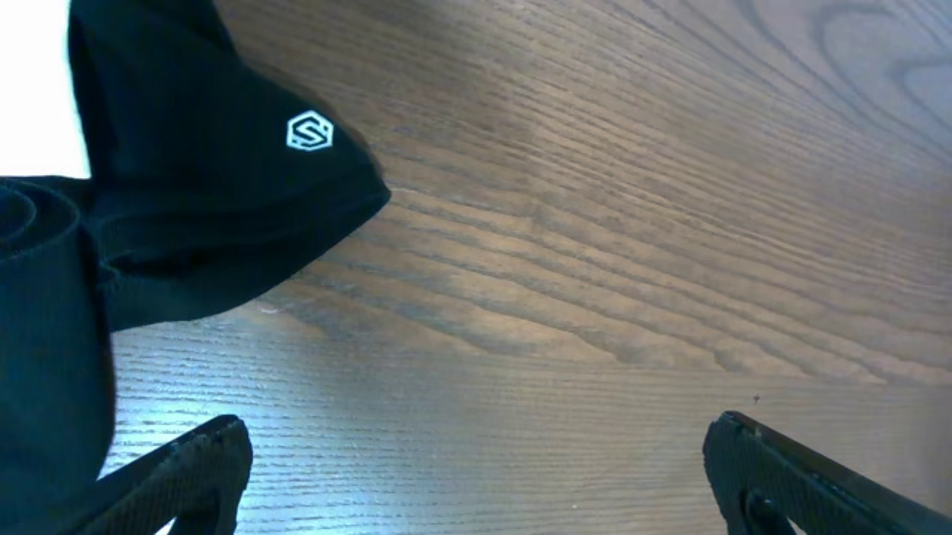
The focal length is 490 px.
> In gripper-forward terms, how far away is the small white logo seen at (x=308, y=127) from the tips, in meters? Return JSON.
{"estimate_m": 0.124}
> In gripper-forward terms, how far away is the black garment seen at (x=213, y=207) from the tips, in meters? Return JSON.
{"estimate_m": 0.095}
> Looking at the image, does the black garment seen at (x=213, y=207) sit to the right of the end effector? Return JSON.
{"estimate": false}
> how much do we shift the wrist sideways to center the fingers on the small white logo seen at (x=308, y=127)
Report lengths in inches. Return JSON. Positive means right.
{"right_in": -2.6}
